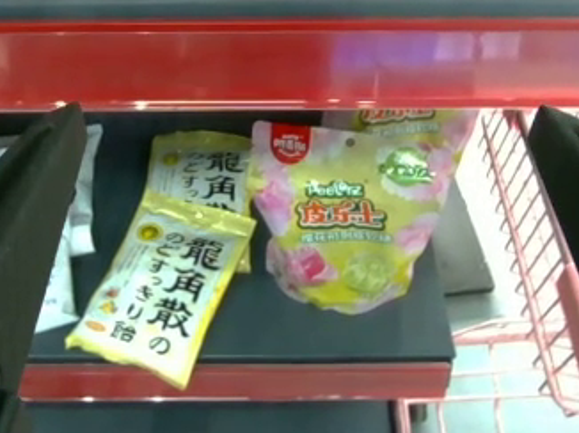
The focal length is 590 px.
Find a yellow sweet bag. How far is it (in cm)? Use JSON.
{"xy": [150, 311], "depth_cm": 58.0}
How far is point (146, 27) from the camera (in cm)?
23.8
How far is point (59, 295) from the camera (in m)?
0.601
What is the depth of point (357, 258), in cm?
54.9
